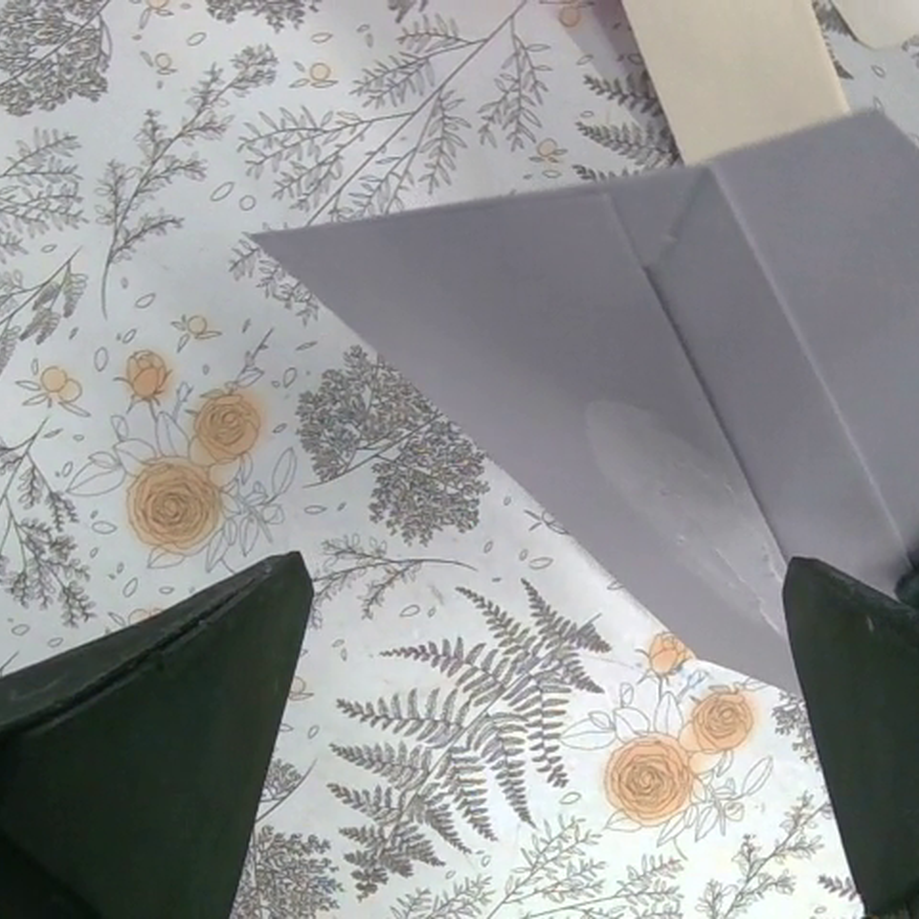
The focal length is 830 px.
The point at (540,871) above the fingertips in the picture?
No.
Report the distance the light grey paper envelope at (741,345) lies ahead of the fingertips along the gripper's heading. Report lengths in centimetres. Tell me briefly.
It's 0.8 cm.
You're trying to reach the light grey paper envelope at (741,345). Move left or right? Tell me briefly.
Right, no doubt.
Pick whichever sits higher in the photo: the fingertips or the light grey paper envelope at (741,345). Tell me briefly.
In the photo, the light grey paper envelope at (741,345) appears higher than the fingertips.
